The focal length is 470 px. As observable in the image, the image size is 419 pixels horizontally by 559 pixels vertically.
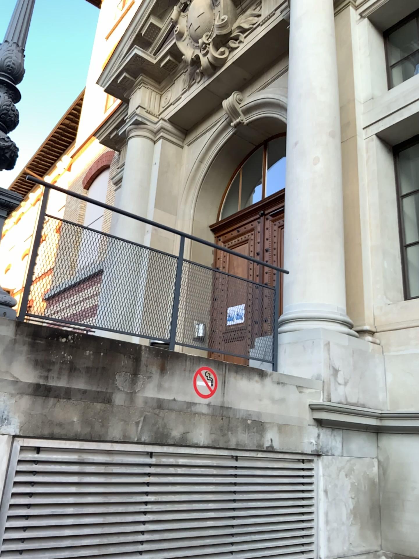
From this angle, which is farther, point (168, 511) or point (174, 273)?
point (174, 273)

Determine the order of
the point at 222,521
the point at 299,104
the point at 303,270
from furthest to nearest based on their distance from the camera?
the point at 299,104 → the point at 303,270 → the point at 222,521

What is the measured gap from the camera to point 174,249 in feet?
11.8

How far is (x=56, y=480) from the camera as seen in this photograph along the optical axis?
7.60ft

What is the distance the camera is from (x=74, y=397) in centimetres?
244

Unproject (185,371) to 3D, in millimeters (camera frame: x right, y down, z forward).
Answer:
(-146, 615, 2934)

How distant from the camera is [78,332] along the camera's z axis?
253 cm

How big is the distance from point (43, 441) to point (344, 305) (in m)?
2.98

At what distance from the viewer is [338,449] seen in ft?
12.0

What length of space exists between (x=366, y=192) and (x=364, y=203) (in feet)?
0.45

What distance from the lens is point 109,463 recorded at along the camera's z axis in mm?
2521

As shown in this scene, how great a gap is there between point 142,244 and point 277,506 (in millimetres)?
2056

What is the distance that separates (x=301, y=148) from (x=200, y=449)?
10.6 feet

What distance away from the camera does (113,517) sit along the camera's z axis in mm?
2471

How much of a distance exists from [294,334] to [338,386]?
55 centimetres

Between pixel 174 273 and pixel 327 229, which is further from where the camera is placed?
pixel 327 229

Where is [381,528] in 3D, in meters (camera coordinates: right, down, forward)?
(1.35, 1.99, 3.64)

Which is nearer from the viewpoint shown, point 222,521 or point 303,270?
point 222,521

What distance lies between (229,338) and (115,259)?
1.15 m

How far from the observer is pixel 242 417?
123 inches

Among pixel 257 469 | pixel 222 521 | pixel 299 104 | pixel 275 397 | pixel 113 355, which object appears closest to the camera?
pixel 113 355

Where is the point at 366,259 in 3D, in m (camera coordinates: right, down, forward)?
(1.59, -0.14, 4.70)

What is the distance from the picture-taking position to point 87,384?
2.50 metres
